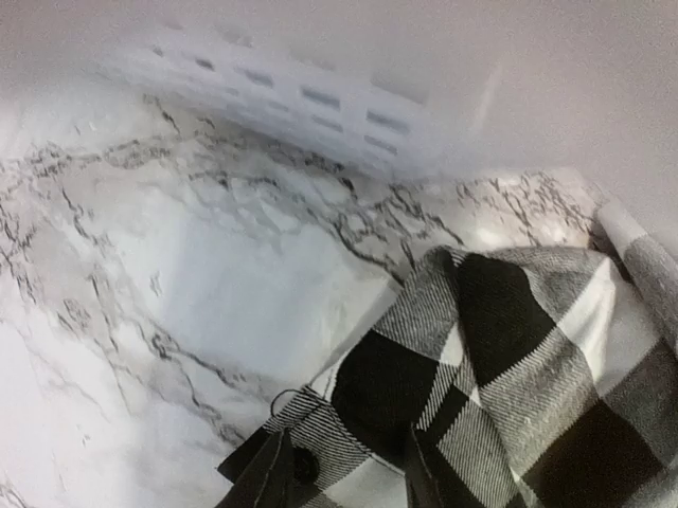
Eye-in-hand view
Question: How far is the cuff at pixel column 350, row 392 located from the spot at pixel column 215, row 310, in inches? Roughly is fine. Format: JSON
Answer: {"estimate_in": 2}

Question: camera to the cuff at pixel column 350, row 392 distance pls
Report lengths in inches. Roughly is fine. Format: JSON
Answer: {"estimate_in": 4}

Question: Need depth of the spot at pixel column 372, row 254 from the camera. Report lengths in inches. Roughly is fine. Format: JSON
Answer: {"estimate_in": 4}

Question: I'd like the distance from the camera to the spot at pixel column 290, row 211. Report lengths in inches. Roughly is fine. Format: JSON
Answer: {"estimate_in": 4}

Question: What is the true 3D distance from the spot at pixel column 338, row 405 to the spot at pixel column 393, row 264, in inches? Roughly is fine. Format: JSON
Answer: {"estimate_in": 2}

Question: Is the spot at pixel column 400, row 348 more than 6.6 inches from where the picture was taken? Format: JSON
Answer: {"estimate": false}

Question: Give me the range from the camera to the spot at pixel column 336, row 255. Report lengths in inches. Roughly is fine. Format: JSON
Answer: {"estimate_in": 4}

